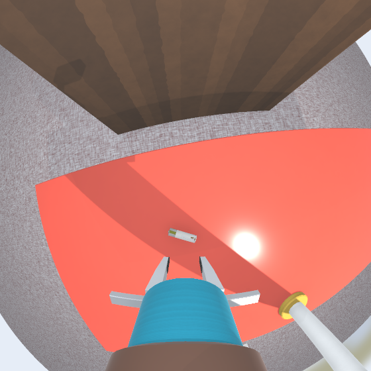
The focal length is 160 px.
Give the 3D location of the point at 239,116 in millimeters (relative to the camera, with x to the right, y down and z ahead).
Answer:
(384, -492, 1052)

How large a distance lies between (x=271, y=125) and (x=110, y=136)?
3.876 feet

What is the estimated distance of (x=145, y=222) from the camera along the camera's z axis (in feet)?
0.95

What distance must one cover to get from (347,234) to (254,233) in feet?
1.17

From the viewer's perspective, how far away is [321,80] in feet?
3.51

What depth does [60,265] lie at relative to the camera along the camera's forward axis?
28.7 cm

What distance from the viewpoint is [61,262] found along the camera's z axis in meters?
0.29

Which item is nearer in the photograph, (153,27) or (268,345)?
(153,27)

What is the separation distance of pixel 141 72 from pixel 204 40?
0.25 meters

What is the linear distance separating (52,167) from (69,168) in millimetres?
205

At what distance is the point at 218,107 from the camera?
93.0 centimetres

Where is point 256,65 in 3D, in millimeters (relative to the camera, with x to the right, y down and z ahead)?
(295, -496, 508)

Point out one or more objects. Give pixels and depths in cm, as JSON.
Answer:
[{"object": "battery", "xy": [182, 235], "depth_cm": 27.9}]

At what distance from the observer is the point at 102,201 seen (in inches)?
11.34

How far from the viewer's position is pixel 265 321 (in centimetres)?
30.2

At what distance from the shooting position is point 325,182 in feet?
0.98

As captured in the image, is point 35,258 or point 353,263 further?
point 35,258

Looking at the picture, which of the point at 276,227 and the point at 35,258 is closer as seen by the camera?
the point at 276,227
